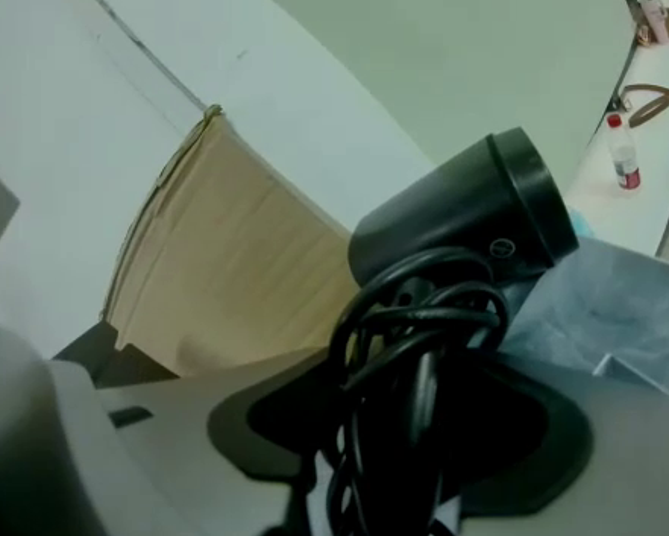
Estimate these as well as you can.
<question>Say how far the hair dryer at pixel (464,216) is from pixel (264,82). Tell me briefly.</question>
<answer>My estimate is 14.9 centimeters.</answer>
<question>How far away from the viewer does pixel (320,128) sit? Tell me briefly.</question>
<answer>I'd estimate 13.7 centimeters.</answer>
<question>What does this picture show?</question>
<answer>A black hair dryer with its cord wrapped around the handle is seen up close, with a piece of brown cardboard behind it and a small red-capped bottle on a white surface at the upper right.</answer>
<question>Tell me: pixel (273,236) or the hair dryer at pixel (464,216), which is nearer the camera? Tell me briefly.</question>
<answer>The hair dryer at pixel (464,216), by the look of it.</answer>
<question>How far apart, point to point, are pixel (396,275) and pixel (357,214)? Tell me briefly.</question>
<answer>Just about 8.6 centimeters.</answer>
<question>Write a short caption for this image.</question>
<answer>A gripper's close-up view of a black appliance with a bundled cord.</answer>
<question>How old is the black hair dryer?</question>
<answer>I can't tell its age from the photo.</answer>
